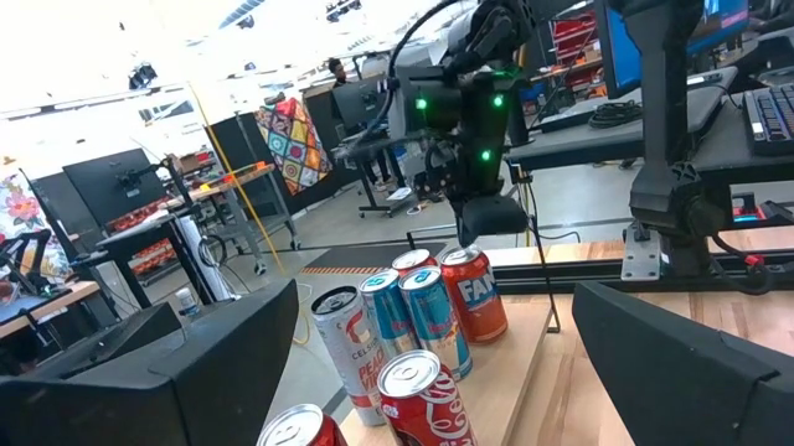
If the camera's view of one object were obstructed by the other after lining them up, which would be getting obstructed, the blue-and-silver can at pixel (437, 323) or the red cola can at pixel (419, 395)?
The blue-and-silver can.

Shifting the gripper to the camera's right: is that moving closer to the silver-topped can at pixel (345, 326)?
No.

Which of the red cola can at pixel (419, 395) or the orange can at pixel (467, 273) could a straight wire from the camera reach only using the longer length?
The orange can.

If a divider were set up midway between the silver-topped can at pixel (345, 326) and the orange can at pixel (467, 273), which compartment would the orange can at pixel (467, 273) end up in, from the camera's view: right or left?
Right.

